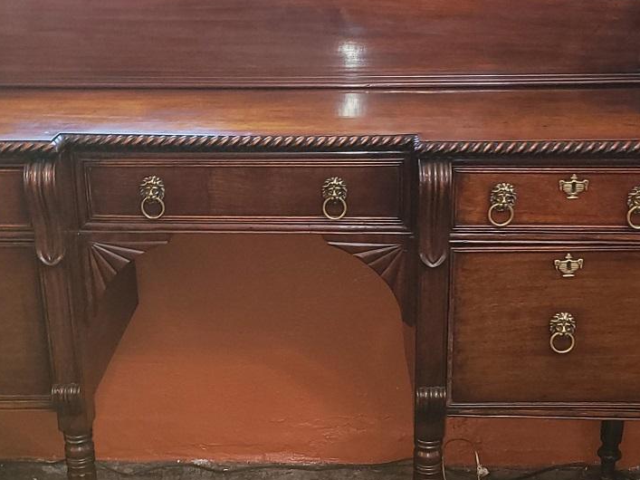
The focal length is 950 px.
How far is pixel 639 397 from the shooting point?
5.74 feet

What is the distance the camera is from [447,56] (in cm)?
198

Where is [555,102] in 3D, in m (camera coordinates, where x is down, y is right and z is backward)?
(-0.26, 0.45, -1.86)

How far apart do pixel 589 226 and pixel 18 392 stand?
107cm

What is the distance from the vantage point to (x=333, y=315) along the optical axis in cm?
223

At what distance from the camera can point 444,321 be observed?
1703 mm

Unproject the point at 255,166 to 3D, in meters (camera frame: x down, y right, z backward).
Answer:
(-0.13, -0.11, -1.64)

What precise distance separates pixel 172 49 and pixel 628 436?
1.40 metres

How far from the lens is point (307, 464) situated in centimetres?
235

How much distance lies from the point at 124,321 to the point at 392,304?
0.62 m

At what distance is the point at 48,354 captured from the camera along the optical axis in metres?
1.72

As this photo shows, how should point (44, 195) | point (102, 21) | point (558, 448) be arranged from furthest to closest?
point (558, 448) > point (102, 21) > point (44, 195)

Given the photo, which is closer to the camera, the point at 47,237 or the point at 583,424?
the point at 47,237

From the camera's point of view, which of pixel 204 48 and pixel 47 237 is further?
pixel 204 48

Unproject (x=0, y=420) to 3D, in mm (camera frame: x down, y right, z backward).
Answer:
(456, -806, -2330)

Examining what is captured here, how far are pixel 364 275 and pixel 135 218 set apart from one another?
2.25 ft

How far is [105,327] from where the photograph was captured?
1912mm

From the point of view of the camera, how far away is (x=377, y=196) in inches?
65.6

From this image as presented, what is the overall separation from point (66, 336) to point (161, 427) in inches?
27.5

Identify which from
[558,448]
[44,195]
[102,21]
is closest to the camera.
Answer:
[44,195]

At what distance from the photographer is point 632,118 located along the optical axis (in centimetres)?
173

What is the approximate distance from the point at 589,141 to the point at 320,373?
3.13 ft
